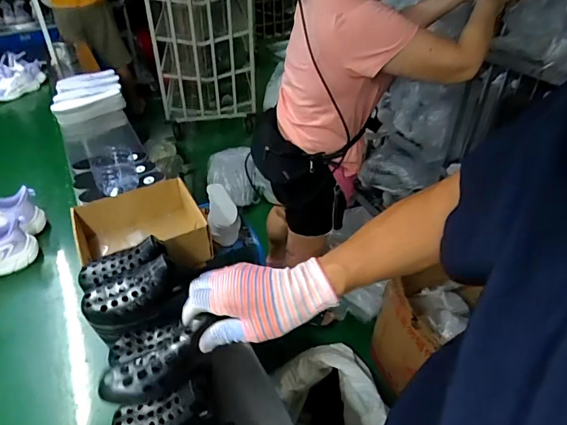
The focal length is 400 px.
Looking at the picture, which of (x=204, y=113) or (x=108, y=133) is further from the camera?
(x=204, y=113)

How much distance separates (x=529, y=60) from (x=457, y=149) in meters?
0.40

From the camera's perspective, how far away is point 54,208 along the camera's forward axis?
3.737 ft

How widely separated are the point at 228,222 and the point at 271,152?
22.4 cm

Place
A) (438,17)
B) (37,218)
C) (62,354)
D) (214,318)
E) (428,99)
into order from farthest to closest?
(428,99) > (438,17) > (37,218) > (62,354) > (214,318)

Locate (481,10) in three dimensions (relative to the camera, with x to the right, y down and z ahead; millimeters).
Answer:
(419, -434, 913)

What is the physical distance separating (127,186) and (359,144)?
24.57 inches

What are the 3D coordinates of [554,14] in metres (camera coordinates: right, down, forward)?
(0.640, -0.474, 1.035)

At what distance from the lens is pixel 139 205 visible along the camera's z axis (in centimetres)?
98.6

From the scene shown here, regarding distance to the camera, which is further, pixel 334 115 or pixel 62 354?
pixel 334 115

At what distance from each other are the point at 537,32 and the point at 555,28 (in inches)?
1.51

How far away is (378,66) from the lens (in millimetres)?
873

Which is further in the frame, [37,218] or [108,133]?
[108,133]

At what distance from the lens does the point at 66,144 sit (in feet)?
4.80

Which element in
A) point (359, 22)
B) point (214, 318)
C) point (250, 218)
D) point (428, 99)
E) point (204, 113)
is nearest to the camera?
point (214, 318)

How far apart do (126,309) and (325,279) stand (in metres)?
0.32

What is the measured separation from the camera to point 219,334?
423 millimetres

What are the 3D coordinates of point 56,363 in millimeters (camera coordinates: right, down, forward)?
(-433, 288, 732)

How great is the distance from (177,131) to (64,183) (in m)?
1.63

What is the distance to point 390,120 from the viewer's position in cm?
165.7

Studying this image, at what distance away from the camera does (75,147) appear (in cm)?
150.3

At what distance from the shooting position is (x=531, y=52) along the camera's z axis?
109.2 centimetres

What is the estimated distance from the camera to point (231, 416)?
0.58 m
